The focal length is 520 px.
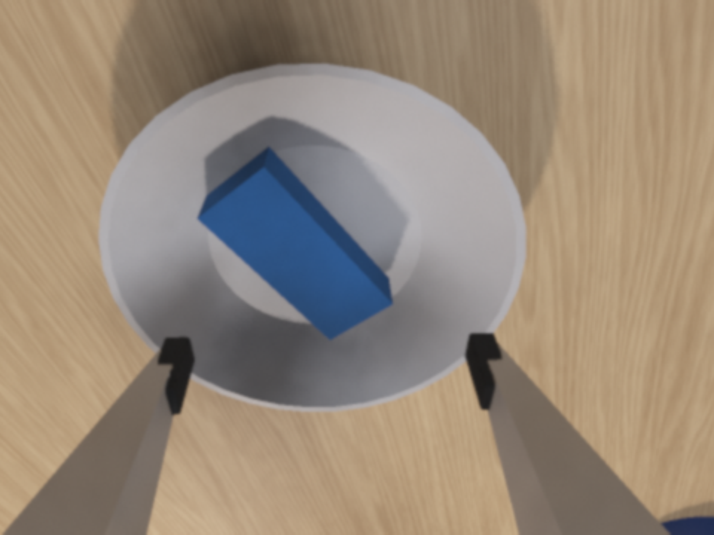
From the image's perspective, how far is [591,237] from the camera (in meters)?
0.204

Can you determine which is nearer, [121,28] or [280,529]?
[121,28]

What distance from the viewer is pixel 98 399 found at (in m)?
0.249

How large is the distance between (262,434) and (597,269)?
0.179 m

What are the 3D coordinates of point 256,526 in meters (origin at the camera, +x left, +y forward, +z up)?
(0.064, 0.325, -0.164)

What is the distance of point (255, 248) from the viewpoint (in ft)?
0.572

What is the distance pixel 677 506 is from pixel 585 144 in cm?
26.2

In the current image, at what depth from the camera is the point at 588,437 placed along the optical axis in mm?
280

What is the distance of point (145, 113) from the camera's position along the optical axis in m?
0.167

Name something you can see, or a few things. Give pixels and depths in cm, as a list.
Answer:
- plate (372, 187): 18.3 cm
- block (296, 245): 17.4 cm

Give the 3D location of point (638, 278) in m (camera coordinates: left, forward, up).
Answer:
(-0.114, 0.217, -0.005)

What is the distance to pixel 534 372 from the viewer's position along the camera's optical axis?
24.8 cm

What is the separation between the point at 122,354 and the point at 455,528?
0.234 metres

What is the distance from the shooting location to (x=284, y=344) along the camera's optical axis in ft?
0.719

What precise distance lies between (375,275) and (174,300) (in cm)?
7.7

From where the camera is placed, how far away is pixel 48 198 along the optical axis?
7.23 inches
